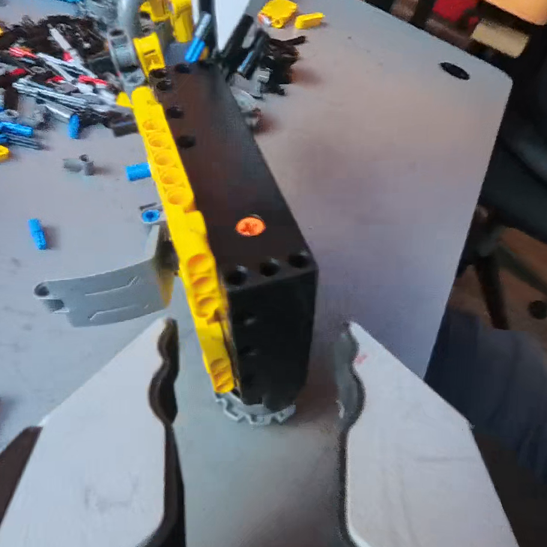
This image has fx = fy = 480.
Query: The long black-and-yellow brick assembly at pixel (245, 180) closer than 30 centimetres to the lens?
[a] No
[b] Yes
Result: b
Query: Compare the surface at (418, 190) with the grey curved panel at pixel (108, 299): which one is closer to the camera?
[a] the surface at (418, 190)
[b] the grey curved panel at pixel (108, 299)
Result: b
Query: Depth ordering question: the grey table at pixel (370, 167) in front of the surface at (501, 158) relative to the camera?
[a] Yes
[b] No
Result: a
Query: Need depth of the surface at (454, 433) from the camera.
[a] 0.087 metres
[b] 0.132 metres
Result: a
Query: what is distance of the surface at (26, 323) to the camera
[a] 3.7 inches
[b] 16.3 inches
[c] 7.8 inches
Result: c
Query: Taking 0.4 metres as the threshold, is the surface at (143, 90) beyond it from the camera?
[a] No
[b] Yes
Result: a
